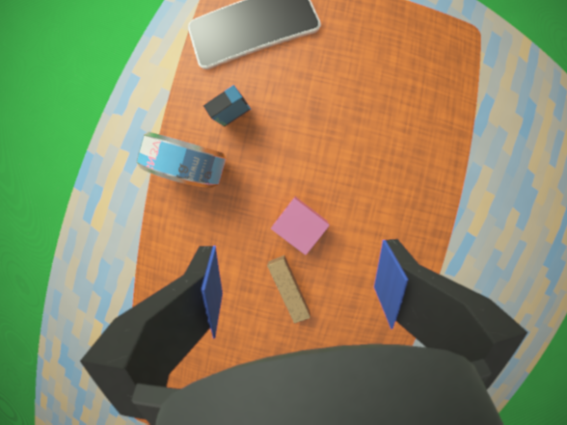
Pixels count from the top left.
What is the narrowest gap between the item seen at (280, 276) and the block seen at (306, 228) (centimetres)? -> 2
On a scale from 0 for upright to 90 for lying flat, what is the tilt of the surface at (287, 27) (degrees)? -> 90
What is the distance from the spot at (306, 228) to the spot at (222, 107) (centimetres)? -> 14
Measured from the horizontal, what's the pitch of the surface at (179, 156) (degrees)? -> 20
